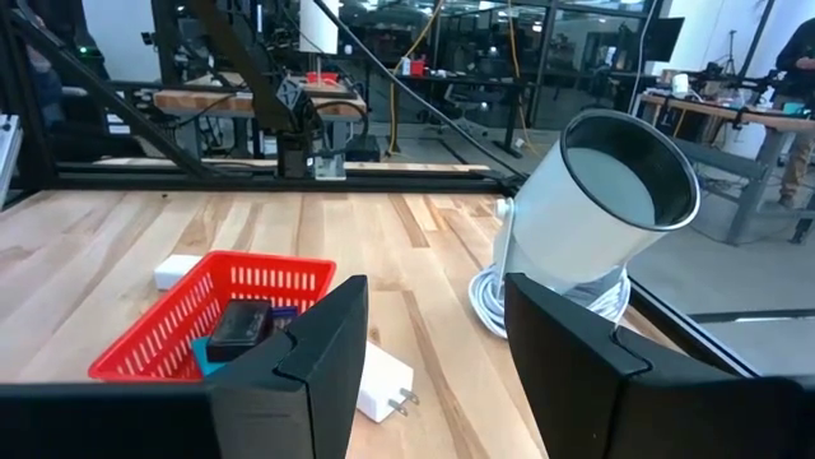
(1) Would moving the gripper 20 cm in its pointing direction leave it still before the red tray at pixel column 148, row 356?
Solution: no
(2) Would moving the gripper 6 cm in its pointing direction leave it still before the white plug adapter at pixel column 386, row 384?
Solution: yes
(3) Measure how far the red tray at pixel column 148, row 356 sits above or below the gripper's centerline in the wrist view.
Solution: down by 12.3 cm
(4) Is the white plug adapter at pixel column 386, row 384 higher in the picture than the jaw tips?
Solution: no
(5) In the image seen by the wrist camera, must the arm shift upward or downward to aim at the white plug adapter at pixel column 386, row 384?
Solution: down
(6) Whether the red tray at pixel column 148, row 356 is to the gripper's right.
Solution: no
